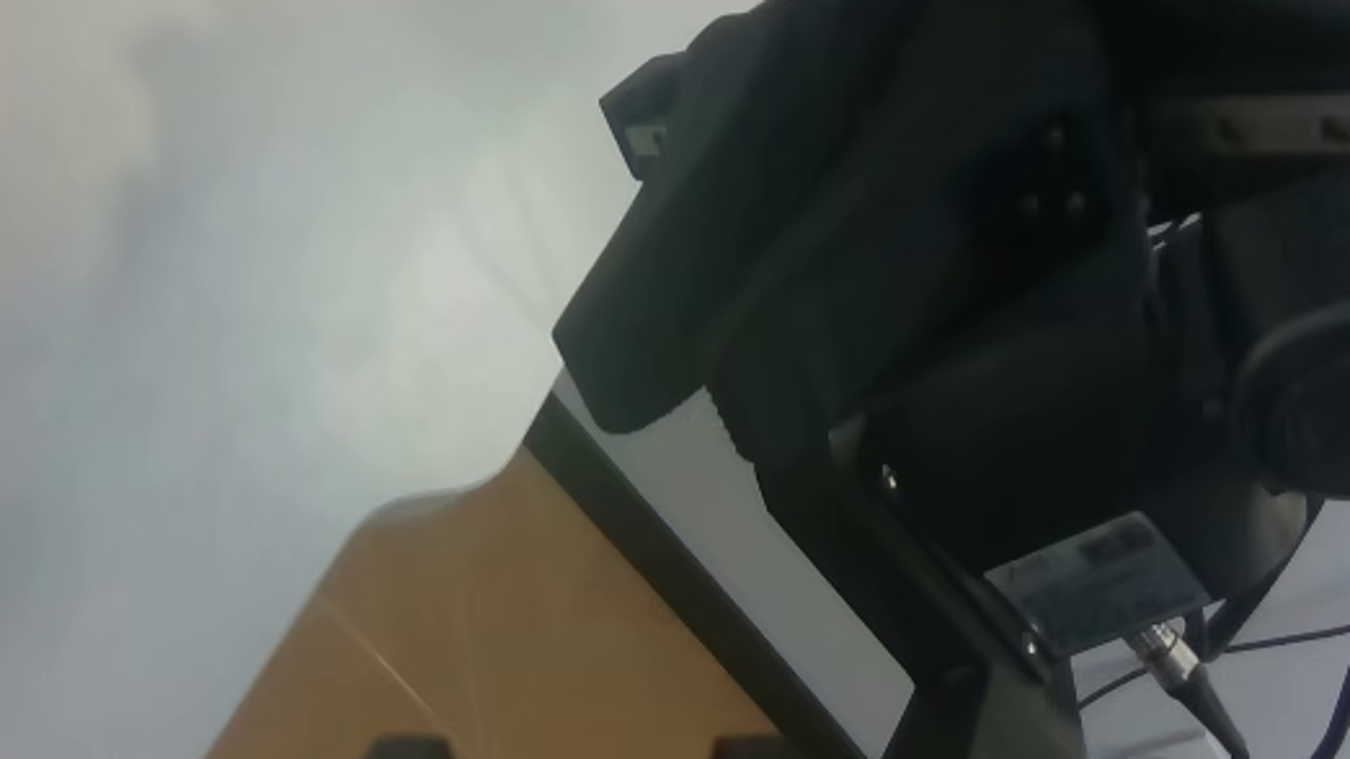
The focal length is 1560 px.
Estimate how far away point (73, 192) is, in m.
0.314
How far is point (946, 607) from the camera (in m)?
0.441
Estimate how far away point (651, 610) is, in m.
1.710
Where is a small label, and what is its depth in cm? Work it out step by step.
Location: (1098, 574)
Opposite edges: (1023, 619), (1178, 554)
Apparent span = √((1178 - 1023)² + (619 - 554)²) = 168 px
True span ≈ 4.8 cm
Depth = focal length · true span / apparent span = 1560 · 4.8 / 168 = 44.6 cm
